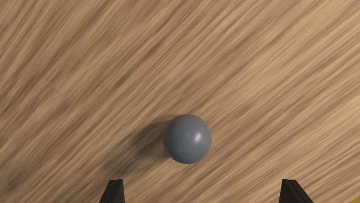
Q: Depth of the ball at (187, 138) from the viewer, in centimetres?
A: About 15.4 cm.
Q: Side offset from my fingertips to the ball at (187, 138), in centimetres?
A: 0.6 cm to the left.
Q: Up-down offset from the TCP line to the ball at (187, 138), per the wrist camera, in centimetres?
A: 0.5 cm up.
